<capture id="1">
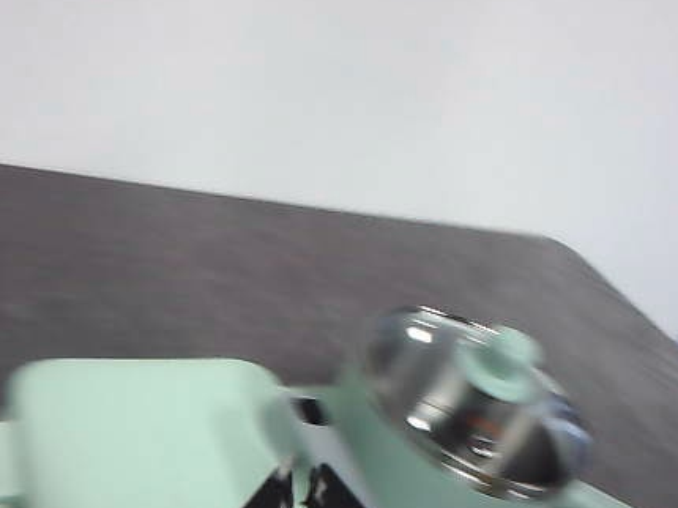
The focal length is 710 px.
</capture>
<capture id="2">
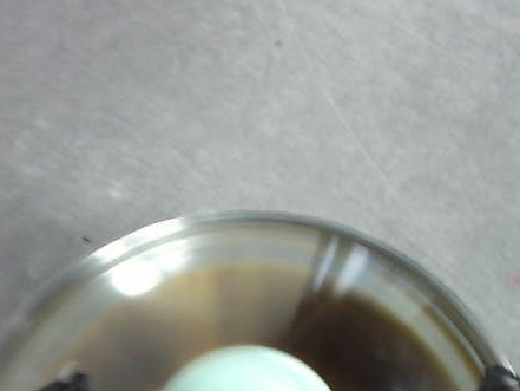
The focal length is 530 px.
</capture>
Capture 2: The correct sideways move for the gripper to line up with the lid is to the right.
